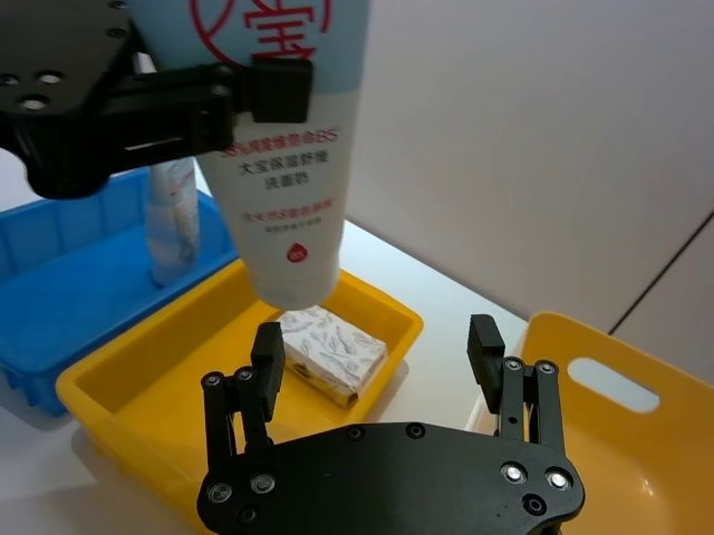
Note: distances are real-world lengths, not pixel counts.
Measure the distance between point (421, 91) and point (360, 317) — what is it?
0.250 metres

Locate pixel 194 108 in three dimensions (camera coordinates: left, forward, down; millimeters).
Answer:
(40, 107, -39)

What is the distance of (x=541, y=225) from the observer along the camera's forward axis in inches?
18.60

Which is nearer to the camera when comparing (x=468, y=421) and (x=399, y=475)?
(x=399, y=475)

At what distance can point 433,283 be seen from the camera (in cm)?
56.0

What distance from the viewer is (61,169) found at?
0.100 metres

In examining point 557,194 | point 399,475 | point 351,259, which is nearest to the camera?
point 399,475

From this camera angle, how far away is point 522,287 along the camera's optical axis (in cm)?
52.7

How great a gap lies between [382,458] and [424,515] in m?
0.017

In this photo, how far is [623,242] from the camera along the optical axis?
432 mm

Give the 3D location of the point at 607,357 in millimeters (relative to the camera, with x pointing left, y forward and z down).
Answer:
(-220, 384, 80)

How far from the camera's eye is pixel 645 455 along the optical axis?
40.7 centimetres

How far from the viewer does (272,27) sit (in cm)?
11.6

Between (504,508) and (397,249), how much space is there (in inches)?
20.23

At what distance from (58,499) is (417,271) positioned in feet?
1.381

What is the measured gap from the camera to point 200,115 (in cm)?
11.0

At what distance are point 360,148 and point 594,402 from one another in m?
0.381

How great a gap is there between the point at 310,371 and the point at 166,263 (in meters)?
0.180

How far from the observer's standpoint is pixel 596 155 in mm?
406

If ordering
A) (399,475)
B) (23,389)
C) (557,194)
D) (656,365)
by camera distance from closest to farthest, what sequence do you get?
1. (399,475)
2. (23,389)
3. (656,365)
4. (557,194)

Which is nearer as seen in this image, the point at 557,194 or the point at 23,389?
the point at 23,389

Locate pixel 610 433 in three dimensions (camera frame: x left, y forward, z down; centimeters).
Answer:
(-24.2, 41.6, 16.0)
